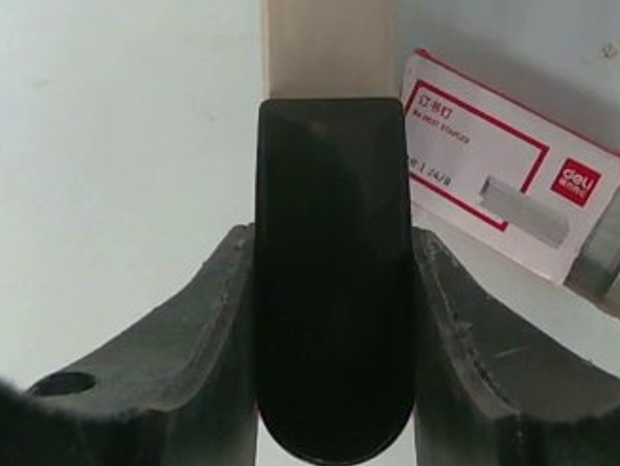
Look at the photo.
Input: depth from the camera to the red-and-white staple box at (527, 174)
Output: Its depth is about 19.4 centimetres.
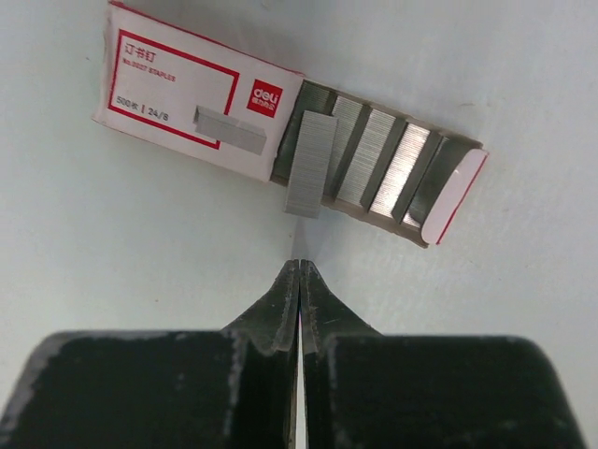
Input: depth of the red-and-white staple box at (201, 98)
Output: Its depth is about 12.1 centimetres.
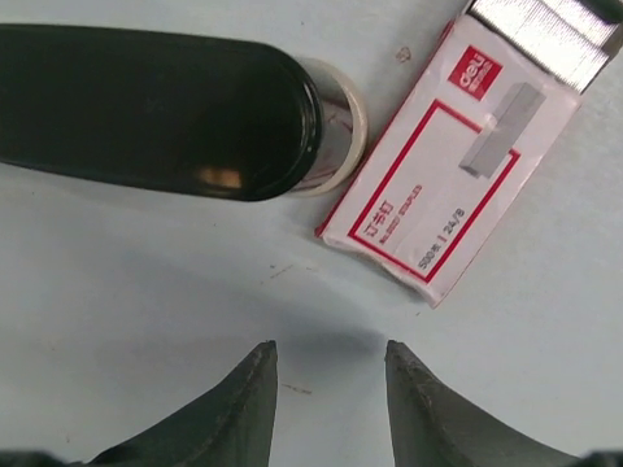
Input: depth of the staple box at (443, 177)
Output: Its depth is about 13.0 centimetres.
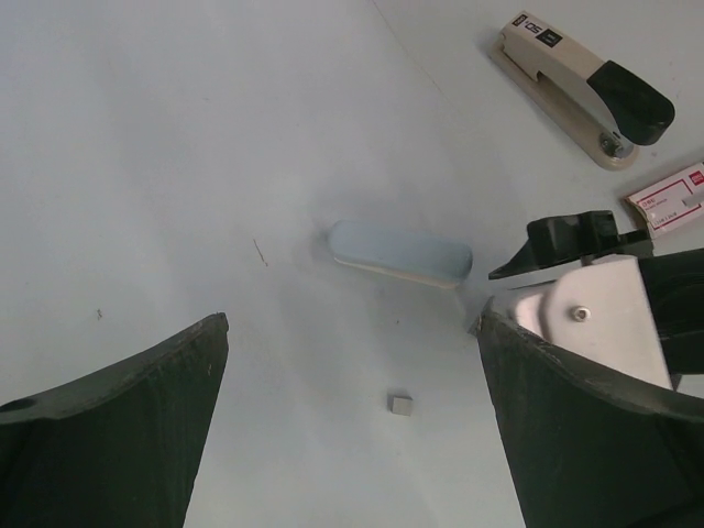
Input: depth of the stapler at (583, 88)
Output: Its depth is about 33.4 centimetres.
